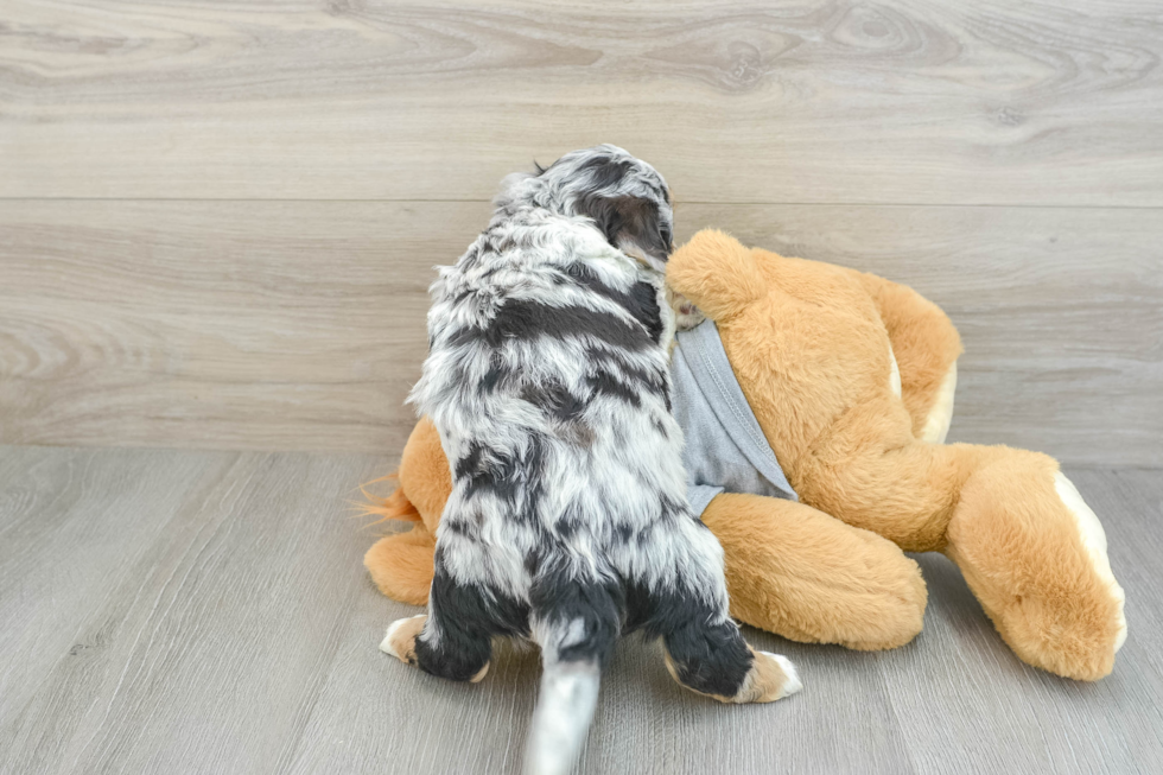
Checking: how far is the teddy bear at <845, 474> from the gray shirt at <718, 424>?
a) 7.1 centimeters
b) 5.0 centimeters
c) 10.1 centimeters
a
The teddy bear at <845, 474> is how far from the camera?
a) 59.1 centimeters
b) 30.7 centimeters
a
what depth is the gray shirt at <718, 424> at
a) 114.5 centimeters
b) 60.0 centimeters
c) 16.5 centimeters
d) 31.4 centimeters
b
